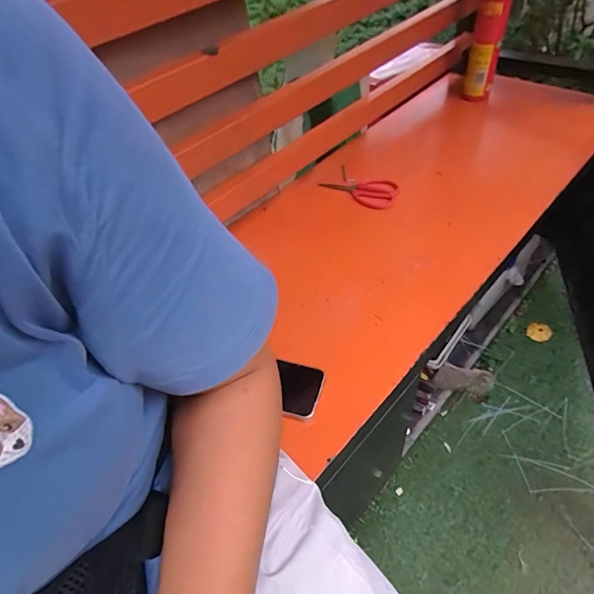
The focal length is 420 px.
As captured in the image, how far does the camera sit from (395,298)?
26.04 inches

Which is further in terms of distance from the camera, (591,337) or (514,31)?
(514,31)

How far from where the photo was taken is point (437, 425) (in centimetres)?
99.7

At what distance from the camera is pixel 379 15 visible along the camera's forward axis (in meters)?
2.159

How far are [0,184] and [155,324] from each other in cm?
9.7

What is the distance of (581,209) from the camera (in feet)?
3.569

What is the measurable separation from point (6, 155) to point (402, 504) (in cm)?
95.9

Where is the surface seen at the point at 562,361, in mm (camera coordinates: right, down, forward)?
(664, 161, 1044)

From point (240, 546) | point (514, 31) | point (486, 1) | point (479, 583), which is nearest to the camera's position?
point (240, 546)

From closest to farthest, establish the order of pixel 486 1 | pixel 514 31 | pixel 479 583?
pixel 479 583, pixel 486 1, pixel 514 31

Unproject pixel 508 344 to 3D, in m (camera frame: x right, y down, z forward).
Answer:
(0.557, 0.124, 1.102)

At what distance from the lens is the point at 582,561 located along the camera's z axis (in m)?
0.799

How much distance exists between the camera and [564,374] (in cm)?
102.5

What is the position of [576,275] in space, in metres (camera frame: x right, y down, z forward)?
(0.769, -0.059, 1.152)

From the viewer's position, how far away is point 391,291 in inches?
26.46

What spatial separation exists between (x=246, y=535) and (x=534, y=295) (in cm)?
117.5

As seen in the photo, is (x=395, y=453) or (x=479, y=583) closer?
(x=479, y=583)

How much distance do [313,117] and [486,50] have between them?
42.8 centimetres

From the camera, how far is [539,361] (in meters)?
1.058

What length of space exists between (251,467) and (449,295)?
476mm

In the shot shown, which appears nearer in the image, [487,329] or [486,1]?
[486,1]

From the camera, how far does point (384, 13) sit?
2.173m

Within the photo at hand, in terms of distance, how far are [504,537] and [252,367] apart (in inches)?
32.61
